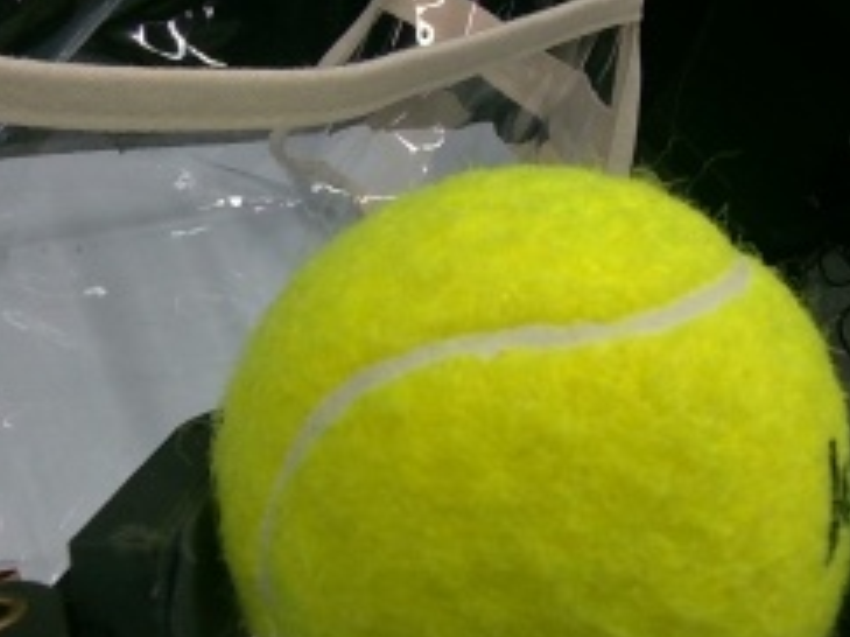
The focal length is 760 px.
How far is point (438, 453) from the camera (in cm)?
5.8
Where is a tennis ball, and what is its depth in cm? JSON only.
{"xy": [536, 446], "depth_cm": 5.7}
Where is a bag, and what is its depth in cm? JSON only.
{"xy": [40, 222], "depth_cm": 37.6}
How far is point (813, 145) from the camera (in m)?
1.458
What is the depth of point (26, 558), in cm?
28.2
